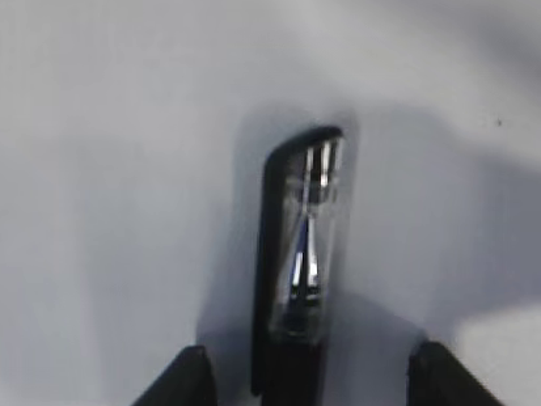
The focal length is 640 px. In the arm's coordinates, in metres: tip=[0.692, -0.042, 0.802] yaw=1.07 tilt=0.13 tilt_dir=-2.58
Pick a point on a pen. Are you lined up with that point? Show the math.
Pen: pixel (300, 279)
Where the gripper would land: (306, 362)
Offset right in the picture ≈ -0.001 m
Offset up in the picture ≈ 0.018 m
Picture right, in the arm's axes = (cos(yaw), sin(yaw)) = (cos(1.07), sin(1.07)) = (0.480, 0.877)
Picture up, in the arm's axes = (-sin(yaw), cos(yaw)) = (-0.877, 0.480)
Move = offset right × picture right + offset up × picture up = -0.001 × (0.480, 0.877) + 0.018 × (-0.877, 0.480) = (-0.016, 0.008) m
New position = tip + move = (0.692, -0.042) + (-0.016, 0.008) = (0.676, -0.034) m
Distance to move = √((-0.016)² + 0.008²) = 0.018 m
Lined up (within 0.02 m)? 0.018 < 0.02, so yes
